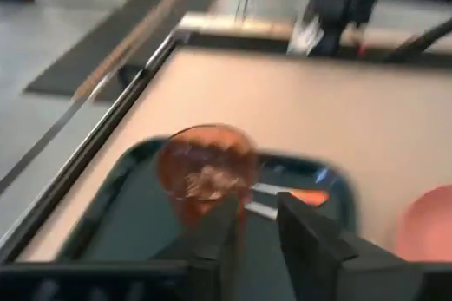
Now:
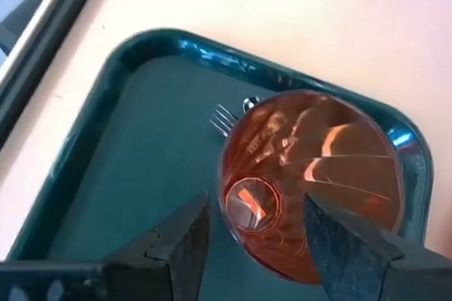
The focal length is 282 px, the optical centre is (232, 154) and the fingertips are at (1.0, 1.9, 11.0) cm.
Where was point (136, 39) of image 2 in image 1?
[139, 143]
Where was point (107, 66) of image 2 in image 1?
[120, 160]
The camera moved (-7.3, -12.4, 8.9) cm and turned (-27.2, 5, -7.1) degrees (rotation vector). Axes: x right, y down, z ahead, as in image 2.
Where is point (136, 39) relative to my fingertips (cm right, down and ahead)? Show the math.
In image 1: (139, 143)
Lens distortion: small
Without the rotation = (139, 143) rotated by (27.2, -5, 7.1) degrees = (105, -25)
Disparity in y = -25 - 39 = -64 px
Pixels from centre = -25 - 154 = -179 px
Depth = (focal length * move down - pixels from centre * move ahead) / disparity = (282 * (-12.4) - (-179) * 8.9) / (-64) = (-3496.8 - (-1593.1)) / (-64) = -1903.7 / (-64) = 29.7 cm
Right of the camera ~ -10.2 cm
Down from the camera ~ -12.3 cm
From the fingertips = (right, down, depth) - fingertips = (-10.2, -12.3, 29.7) - (1.0, 1.9, 11.0) = (-11.2, -14.2, 18.7) cm
Between the fingers? no
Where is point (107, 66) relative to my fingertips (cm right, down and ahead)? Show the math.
In image 1: (120, 160)
Lens distortion: small
Without the rotation = (120, 160) rotated by (27.2, -5, 7.1) degrees = (83, -5)
Disparity in y = -5 - 66 = -71 px
Pixels from centre = -5 - 154 = -159 px
Depth = (focal length * move down - pixels from centre * move ahead) / disparity = (282 * (-12.4) - (-159) * 8.9) / (-71) = (-3496.8 - (-1415.1)) / (-71) = -2081.7 / (-71) = 29.3 cm
Right of the camera = (x - centre x) * depth / focal length = (107 - 232) * 29.3 / 282 = -13.0 cm
Down from the camera = (y - centre y) * depth / focal length = (66 - 154) * 29.3 / 282 = -9.1 cm
From the fingertips = (right, down, depth) - fingertips = (-13.0, -9.1, 29.3) - (1.0, 1.9, 11.0) = (-14.0, -11.0, 18.3) cm
Between the fingers? no
